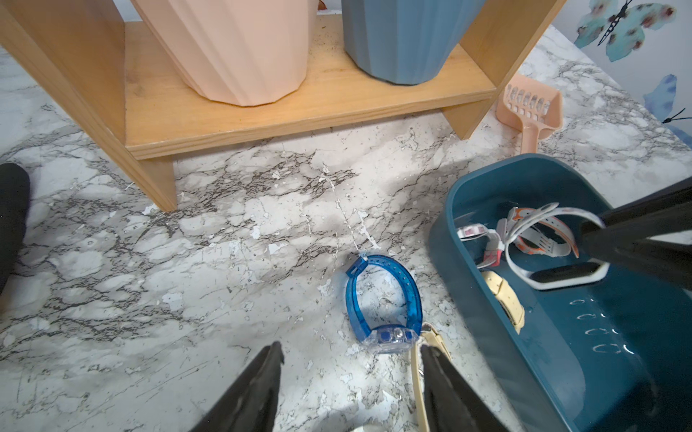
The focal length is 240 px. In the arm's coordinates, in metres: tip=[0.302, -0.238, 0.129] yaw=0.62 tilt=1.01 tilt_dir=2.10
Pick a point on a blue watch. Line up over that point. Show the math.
Blue watch: pixel (382, 299)
Where the gripper would land: (328, 364)
Error right in the picture: about 0.048 m
Error up in the picture: about 0.048 m
Picture right, in the arm's axes = (cos(yaw), sin(yaw)) = (cos(0.62), sin(0.62)) = (0.814, 0.581)
Picture up, in the arm's axes = (-sin(yaw), cos(yaw)) = (-0.581, 0.814)
Move = error right * picture right + error up * picture up = 0.048 * (0.814, 0.581) + 0.048 * (-0.581, 0.814) = (0.011, 0.067) m
New position = tip + move = (0.302, -0.238) + (0.011, 0.067) = (0.313, -0.171) m
Length of the move = sqrt(0.011^2 + 0.067^2) = 0.068 m
Lined up already (within 0.02 m)? 0.068 >= 0.02, so no
